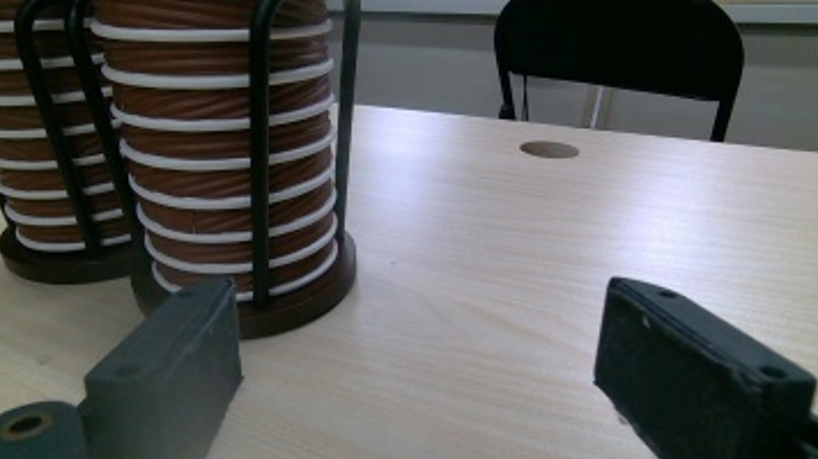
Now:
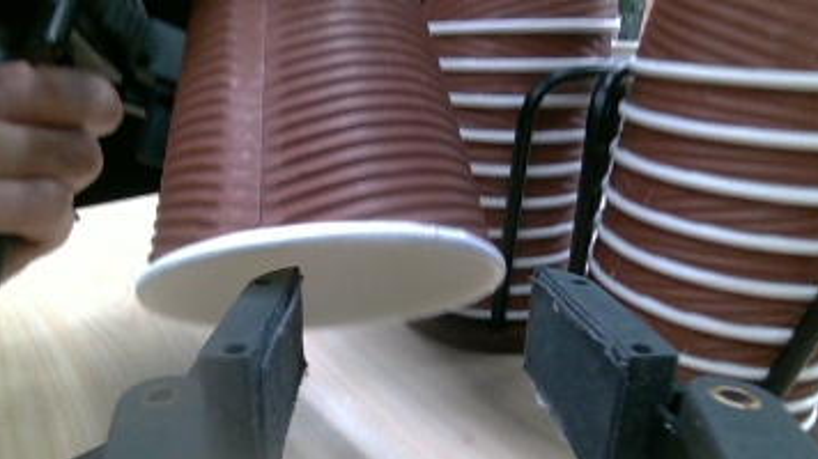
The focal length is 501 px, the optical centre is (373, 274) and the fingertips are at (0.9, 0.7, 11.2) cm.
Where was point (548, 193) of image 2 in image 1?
[81, 121]
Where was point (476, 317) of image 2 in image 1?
[57, 250]
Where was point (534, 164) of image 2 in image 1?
[60, 91]
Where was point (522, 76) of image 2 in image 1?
[9, 4]
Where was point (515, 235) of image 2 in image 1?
[72, 164]
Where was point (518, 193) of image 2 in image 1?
[53, 123]
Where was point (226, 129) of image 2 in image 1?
out of view
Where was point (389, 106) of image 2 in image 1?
out of view
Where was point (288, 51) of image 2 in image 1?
out of view
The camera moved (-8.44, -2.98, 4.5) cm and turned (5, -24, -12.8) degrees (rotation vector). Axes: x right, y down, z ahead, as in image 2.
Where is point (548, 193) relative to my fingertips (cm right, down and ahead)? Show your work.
Same point in image 1: (81, 121)
Lens distortion: small
Without the rotation = (81, 121) rotated by (-5, 24, 12.8) degrees = (350, 153)
Disparity in x = 350 - 548 = -198 px
Pixels from centre = 350 - 373 = -23 px
Depth = (focal length * move right - pixels from centre * move ahead) / disparity = (501 * (-8.44) - (-23) * 4.5) / (-198) = (-4228.44 - (-103.5)) / (-198) = -4124.94 / (-198) = 20.8 cm
Right of the camera = (x - centre x) * depth / focal length = (548 - 373) * 20.8 / 501 = 7.3 cm
Down from the camera = (y - centre y) * depth / focal length = (193 - 274) * 20.8 / 501 = -3.4 cm
Offset = (right, down, depth) - fingertips = (7.3, -3.4, 20.8) - (0.9, 0.7, 11.2) = (6.4, -4.1, 9.6) cm
Would the fingertips close on that exact spot? no
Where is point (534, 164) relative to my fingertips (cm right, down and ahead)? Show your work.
Same point in image 1: (60, 91)
Lens distortion: small
Without the rotation = (60, 91) rotated by (-5, 24, 12.8) degrees = (340, 126)
Disparity in x = 340 - 534 = -194 px
Pixels from centre = 340 - 373 = -33 px
Depth = (focal length * move right - pixels from centre * move ahead) / disparity = (501 * (-8.44) - (-33) * 4.5) / (-194) = (-4228.44 - (-148.5)) / (-194) = -4079.94 / (-194) = 21.0 cm
Right of the camera = (x - centre x) * depth / focal length = (534 - 373) * 21.0 / 501 = 6.7 cm
Down from the camera = (y - centre y) * depth / focal length = (164 - 274) * 21.0 / 501 = -4.6 cm
Offset = (right, down, depth) - fingertips = (6.7, -4.6, 21.0) - (0.9, 0.7, 11.2) = (5.8, -5.3, 9.8) cm
Would the fingertips close on that exact spot? no
